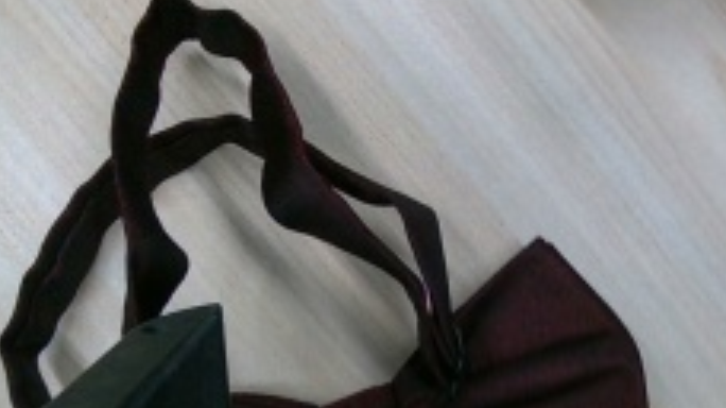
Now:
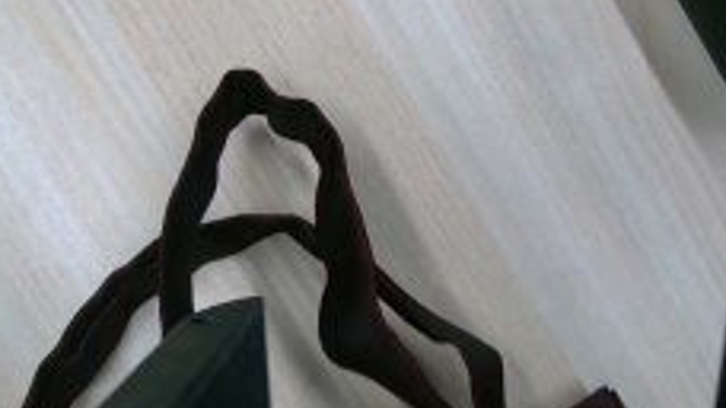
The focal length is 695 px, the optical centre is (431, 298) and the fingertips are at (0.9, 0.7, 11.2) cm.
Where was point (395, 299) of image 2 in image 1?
[328, 169]
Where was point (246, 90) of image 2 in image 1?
[175, 14]
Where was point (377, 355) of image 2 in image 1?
[320, 214]
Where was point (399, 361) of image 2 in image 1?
[341, 220]
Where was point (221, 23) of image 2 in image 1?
out of view
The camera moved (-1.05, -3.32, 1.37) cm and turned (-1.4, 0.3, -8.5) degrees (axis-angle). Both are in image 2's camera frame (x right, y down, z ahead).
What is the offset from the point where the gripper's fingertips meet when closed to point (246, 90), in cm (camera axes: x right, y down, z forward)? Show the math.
Match in image 1: (175, 14)
Lens distortion: small
With the camera's turn undone = (175, 14) rotated by (1.4, -0.3, 8.5) degrees = (215, -42)
Disparity in y = -42 - 90 = -132 px
Pixels from centre = -42 - 298 = -340 px
Depth = (focal length * move down - pixels from centre * move ahead) / disparity = (695 * (-3.32) - (-340) * 1.37) / (-132) = (-2307.4 - (-465.8)) / (-132) = -1841.6 / (-132) = 14.0 cm
Right of the camera = (x - centre x) * depth / focal length = (246 - 431) * 14.0 / 695 = -3.7 cm
Down from the camera = (y - centre y) * depth / focal length = (90 - 298) * 14.0 / 695 = -4.2 cm
From the fingertips = (right, down, depth) - fingertips = (-3.7, -4.2, 14.0) - (0.9, 0.7, 11.2) = (-4.6, -4.9, 2.8) cm
Between the fingers? no
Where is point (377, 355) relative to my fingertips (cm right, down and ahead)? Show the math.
Match in image 1: (320, 214)
Lens distortion: small
With the camera's turn undone = (320, 214) rotated by (1.4, -0.3, 8.5) degrees = (331, 181)
Disparity in y = 181 - 355 = -174 px
Pixels from centre = 181 - 298 = -117 px
Depth = (focal length * move down - pixels from centre * move ahead) / disparity = (695 * (-3.32) - (-117) * 1.37) / (-174) = (-2307.4 - (-160.29)) / (-174) = -2147.11 / (-174) = 12.3 cm
Right of the camera = (x - centre x) * depth / focal length = (377 - 431) * 12.3 / 695 = -1.0 cm
Down from the camera = (y - centre y) * depth / focal length = (355 - 298) * 12.3 / 695 = 1.0 cm
From the fingertips = (right, down, depth) - fingertips = (-1.0, 1.0, 12.3) - (0.9, 0.7, 11.2) = (-1.9, 0.3, 1.1) cm
Between the fingers? maybe
